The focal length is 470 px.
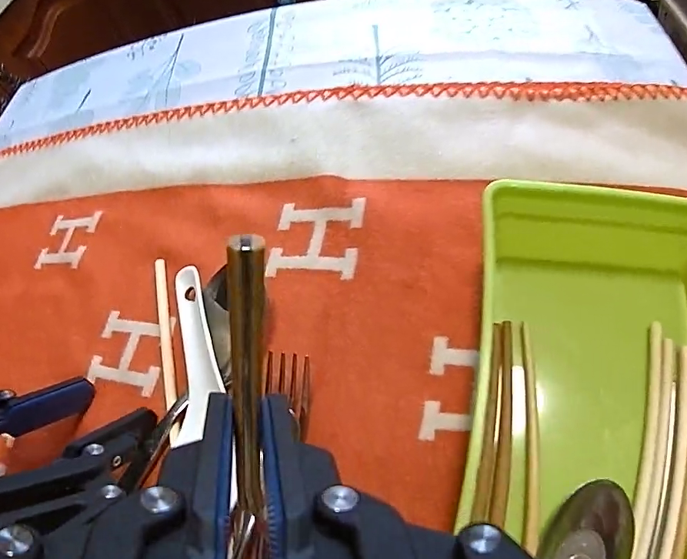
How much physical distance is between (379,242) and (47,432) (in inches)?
8.14

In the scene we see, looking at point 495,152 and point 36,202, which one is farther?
point 36,202

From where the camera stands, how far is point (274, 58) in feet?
1.077

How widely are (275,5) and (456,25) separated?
0.651m

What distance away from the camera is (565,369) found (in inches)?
7.21

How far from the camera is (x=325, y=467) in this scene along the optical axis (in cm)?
9.4

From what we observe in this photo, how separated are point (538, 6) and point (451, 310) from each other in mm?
273

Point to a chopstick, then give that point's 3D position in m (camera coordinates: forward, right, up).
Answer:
[165,339], at (0.224, -0.089, -0.031)

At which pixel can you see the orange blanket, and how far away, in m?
(398, 309), 0.212 m

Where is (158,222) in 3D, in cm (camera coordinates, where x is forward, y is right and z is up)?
(26.6, -11.0, 3.5)

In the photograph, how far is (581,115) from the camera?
24.3 centimetres

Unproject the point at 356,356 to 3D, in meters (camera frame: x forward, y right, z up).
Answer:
(0.206, 0.006, -0.034)

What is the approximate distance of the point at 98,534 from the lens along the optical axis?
6.3cm

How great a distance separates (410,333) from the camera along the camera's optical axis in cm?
20.6

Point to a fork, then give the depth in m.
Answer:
[290, 378], 0.206 m

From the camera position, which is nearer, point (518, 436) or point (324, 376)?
point (518, 436)

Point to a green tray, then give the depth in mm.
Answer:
(513, 232), 193 mm

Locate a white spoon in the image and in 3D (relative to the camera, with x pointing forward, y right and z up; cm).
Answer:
(195, 363), at (20.2, -6.5, -3.8)

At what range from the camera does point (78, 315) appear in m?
0.245

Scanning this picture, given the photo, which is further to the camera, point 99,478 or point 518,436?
point 518,436

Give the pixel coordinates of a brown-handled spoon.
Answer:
(245, 324)

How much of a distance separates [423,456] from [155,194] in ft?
0.720

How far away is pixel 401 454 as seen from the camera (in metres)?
0.182
